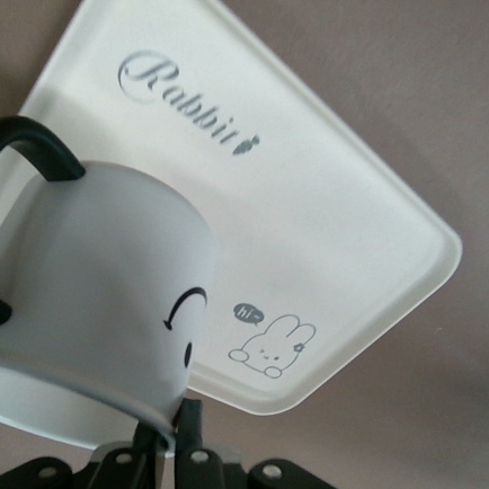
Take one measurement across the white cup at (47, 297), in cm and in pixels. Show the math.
Actual span ≈ 10.4 cm
Opposite edges: (10, 425), (88, 162)
Span in the image = √((88 - 10)² + (425 - 162)²) = 274 px
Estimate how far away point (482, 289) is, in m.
0.356
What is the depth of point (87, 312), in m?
0.119
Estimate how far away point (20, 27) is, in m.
0.208
